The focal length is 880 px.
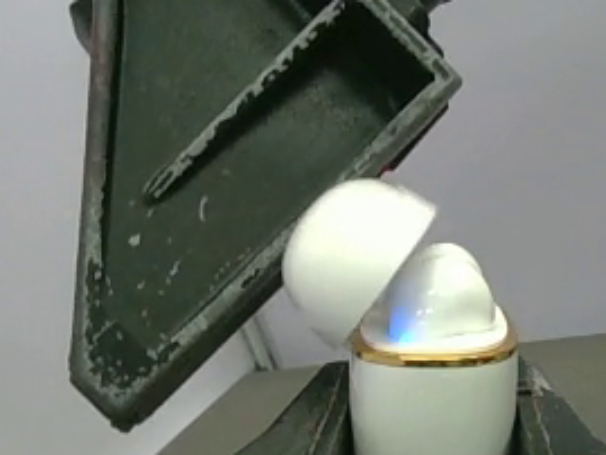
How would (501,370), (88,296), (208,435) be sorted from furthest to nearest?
(208,435) → (88,296) → (501,370)

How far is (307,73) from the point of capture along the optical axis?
159 mm

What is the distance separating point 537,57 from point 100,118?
734 mm

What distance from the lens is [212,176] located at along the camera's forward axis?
0.155 meters

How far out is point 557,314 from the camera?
0.914 metres

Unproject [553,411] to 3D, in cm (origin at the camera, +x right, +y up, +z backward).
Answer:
(3.4, -2.5, -11.4)

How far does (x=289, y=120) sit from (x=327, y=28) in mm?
17

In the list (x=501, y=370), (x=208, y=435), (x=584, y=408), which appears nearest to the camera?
(x=501, y=370)

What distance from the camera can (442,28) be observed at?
2.835 feet

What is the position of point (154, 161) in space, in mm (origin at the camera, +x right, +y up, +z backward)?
(-25, 11, -155)

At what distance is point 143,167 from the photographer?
6.08 inches

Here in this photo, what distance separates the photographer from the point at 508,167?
2.899 feet

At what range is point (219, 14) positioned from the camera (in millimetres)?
161

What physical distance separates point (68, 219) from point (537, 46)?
20.35 inches

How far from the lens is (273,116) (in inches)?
6.24

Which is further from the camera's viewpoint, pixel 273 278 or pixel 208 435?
pixel 208 435

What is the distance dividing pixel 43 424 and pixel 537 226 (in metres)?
0.533

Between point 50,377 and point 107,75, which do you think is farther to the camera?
point 50,377

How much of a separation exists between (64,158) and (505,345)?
91.7 centimetres

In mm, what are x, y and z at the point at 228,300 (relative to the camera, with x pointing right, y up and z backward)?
(-12, -12, -151)

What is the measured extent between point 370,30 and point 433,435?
7.7 cm

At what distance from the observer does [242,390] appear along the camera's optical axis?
106.3 centimetres

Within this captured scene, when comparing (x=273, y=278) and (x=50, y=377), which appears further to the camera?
(x=50, y=377)
